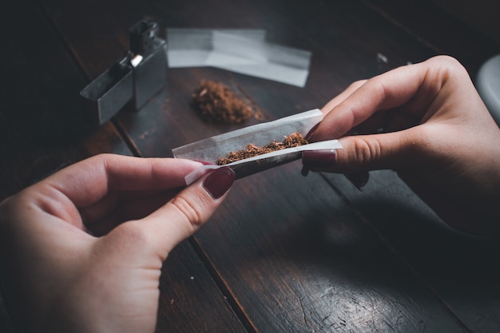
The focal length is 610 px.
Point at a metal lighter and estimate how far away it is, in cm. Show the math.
Location: (129, 76)
Opposite edges: (90, 122), (160, 38)
Span in the image = sqrt((160 - 90)^2 + (122 - 38)^2) = 109 px
Physical span: about 5.3 cm
Depth = focal length * physical span / span in the image = 610 * 5.3 / 109 = 29.7 cm
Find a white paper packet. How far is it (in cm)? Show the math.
Location: (256, 139)
Opposite edges: (175, 156), (336, 140)
Span in the image = sqrt((336 - 175)^2 + (156 - 140)^2) = 162 px
Physical span: about 6.7 cm
Depth = focal length * physical span / span in the image = 610 * 6.7 / 162 = 25.2 cm
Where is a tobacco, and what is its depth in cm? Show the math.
Location: (263, 149)
Opposite edges: (217, 161), (304, 138)
Span in the image = sqrt((304 - 217)^2 + (161 - 138)^2) = 90 px
Physical span: about 3.7 cm
Depth = focal length * physical span / span in the image = 610 * 3.7 / 90 = 25.1 cm
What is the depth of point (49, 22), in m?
0.348
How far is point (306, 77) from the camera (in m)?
0.346
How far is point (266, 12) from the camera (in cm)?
38.7
